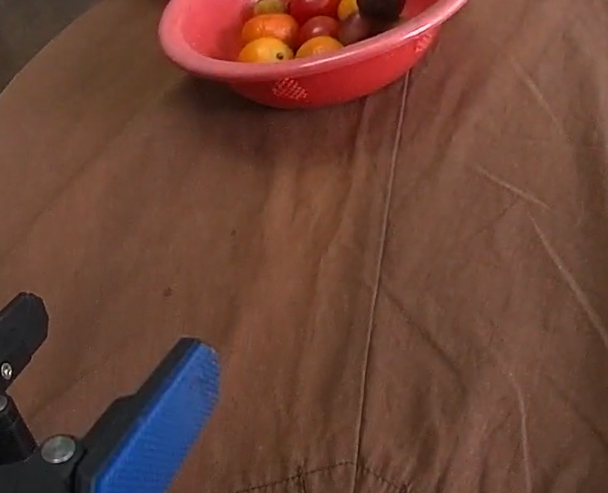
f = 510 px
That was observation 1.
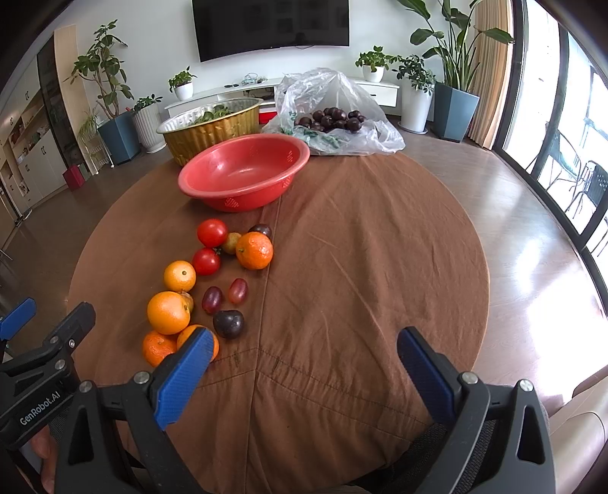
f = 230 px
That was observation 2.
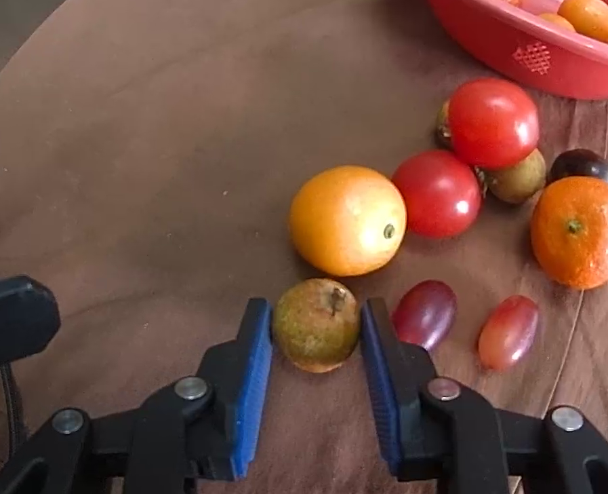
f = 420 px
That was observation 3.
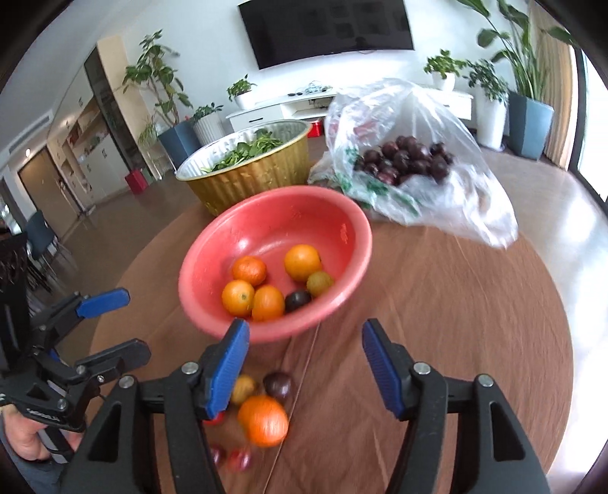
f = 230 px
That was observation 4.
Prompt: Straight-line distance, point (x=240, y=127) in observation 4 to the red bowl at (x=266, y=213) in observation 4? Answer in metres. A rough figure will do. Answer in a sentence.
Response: The direct distance between point (x=240, y=127) in observation 4 and the red bowl at (x=266, y=213) in observation 4 works out to 1.97 m.

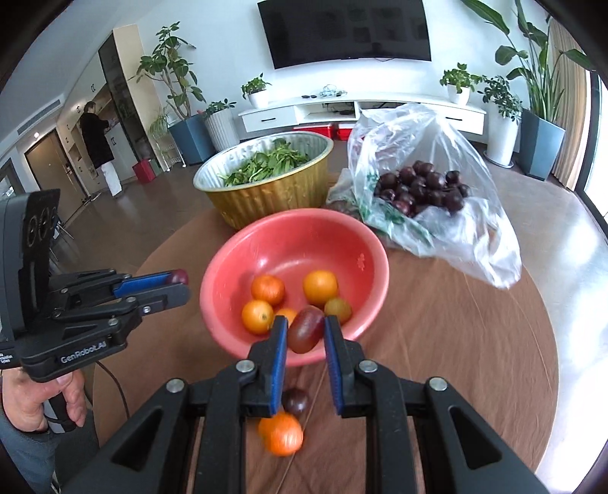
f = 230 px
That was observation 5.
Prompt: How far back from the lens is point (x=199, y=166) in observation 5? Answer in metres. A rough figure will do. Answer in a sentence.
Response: Seen from the camera, point (x=199, y=166) in observation 5 lies at a depth of 2.19 m.

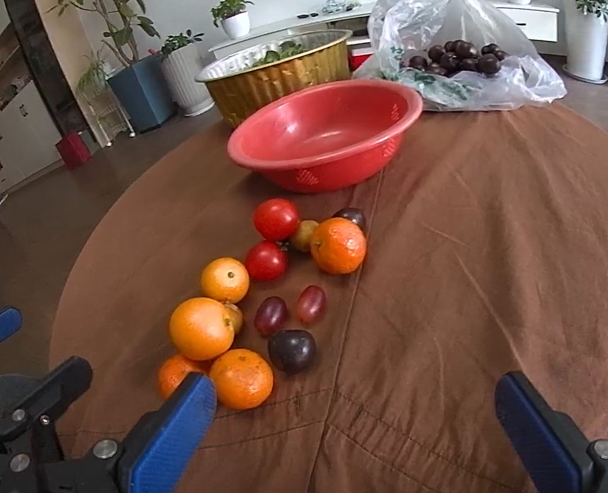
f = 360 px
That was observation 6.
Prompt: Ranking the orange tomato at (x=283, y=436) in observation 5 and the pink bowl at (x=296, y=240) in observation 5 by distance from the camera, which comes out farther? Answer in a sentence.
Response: Comparing the pink bowl at (x=296, y=240) in observation 5 and the orange tomato at (x=283, y=436) in observation 5, the more distant object is the pink bowl.

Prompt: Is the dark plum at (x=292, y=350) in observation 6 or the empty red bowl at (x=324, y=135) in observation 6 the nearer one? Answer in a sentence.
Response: Looking at the dark plum at (x=292, y=350) in observation 6 and the empty red bowl at (x=324, y=135) in observation 6, what sits nearer the lens is the dark plum.

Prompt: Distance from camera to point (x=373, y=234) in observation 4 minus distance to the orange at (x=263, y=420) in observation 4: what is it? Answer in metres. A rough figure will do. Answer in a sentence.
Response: Behind the orange at (x=263, y=420) in observation 4, at a greater camera distance, sits point (x=373, y=234) in observation 4, by 0.14 m.

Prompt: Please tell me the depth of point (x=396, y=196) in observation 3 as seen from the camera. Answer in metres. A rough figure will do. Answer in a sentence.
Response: The range from the camera to point (x=396, y=196) in observation 3 is 0.13 m.

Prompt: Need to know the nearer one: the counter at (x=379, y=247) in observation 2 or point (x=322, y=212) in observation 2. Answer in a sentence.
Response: Depth-wise, of the counter at (x=379, y=247) in observation 2 and point (x=322, y=212) in observation 2, the nearer is the counter at (x=379, y=247) in observation 2.

